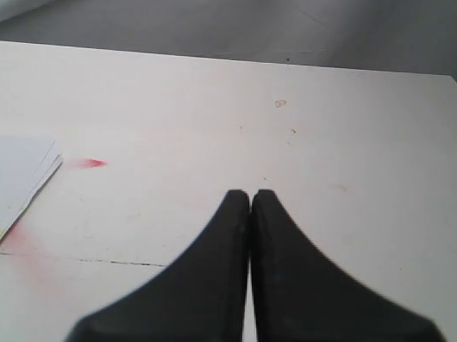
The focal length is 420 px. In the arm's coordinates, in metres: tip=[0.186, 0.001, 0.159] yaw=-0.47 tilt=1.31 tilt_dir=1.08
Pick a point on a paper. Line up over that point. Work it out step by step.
Paper: at (9, 167)
Spot straight below the gripper: below the picture
Offset right in the picture: about -0.211 m
Offset up in the picture: about 0.236 m
Picture right, in the arm's axes = (cos(yaw), sin(yaw)) = (cos(-0.47), sin(-0.47)) = (0.892, -0.453)
Picture up, in the arm's axes = (-sin(yaw), cos(yaw)) = (0.453, 0.892)
Move = offset right * picture right + offset up * picture up = -0.211 * (0.892, -0.453) + 0.236 * (0.453, 0.892) = (-0.081, 0.306) m
Goal = tip + move = (0.186, 0.001) + (-0.081, 0.306) = (0.105, 0.307) m
Distance to move = sqrt((-0.081)^2 + 0.306^2) = 0.317 m
Lined up already (within 0.02 m)? 0.317 >= 0.02, so no
